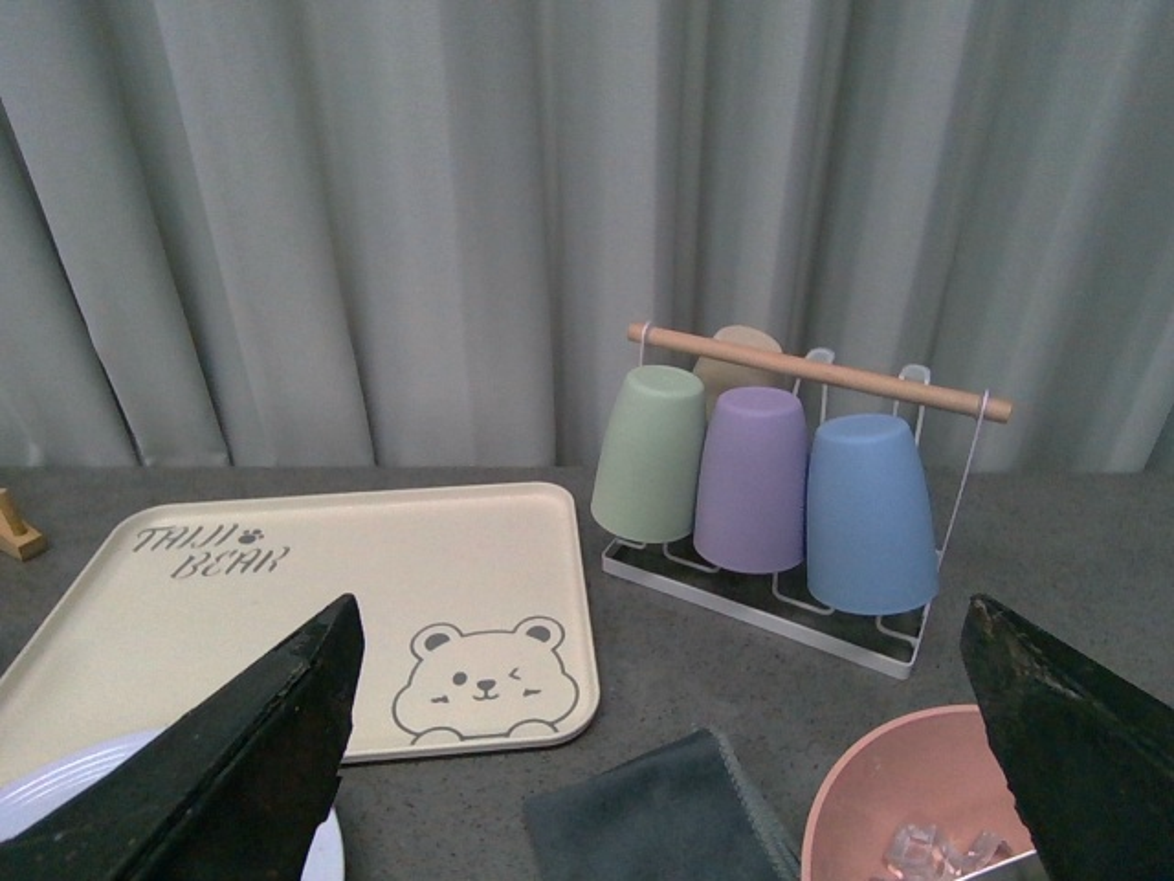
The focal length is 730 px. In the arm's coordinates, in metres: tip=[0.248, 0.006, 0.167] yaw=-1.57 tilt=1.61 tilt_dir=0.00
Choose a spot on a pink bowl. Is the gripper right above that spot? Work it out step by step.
Pink bowl: pixel (918, 808)
Going straight down, the gripper lands: below the picture
Error right in the picture ≈ 0.139 m
Error up in the picture ≈ 0.142 m
Picture right, in the arm's axes = (cos(yaw), sin(yaw)) = (cos(-1.57), sin(-1.57)) = (0.001, -1.000)
Picture up, in the arm's axes = (-sin(yaw), cos(yaw)) = (1.000, 0.001)
Move = error right × picture right + error up × picture up = 0.139 × (0.001, -1.000) + 0.142 × (1.000, 0.001) = (0.142, -0.139) m
Target = tip + move = (0.248, 0.006) + (0.142, -0.139) = (0.390, -0.133) m
Distance to move = √(0.142² + (-0.139)²) = 0.199 m
Lined up (within 0.02 m)? 0.199 ≥ 0.02, so no
